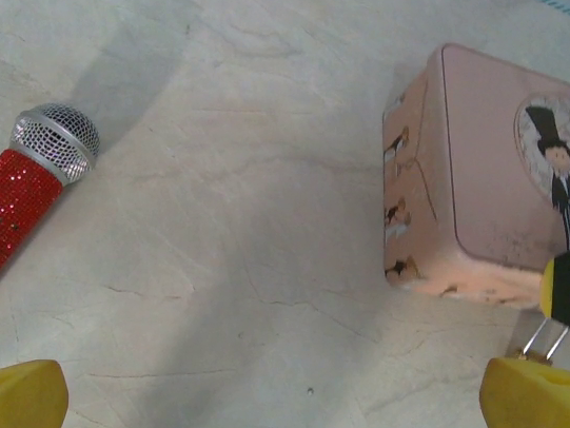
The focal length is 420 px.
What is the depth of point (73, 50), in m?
0.319
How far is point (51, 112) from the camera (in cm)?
24.5
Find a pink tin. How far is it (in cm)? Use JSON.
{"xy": [499, 148], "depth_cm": 29.1}
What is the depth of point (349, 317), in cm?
30.6
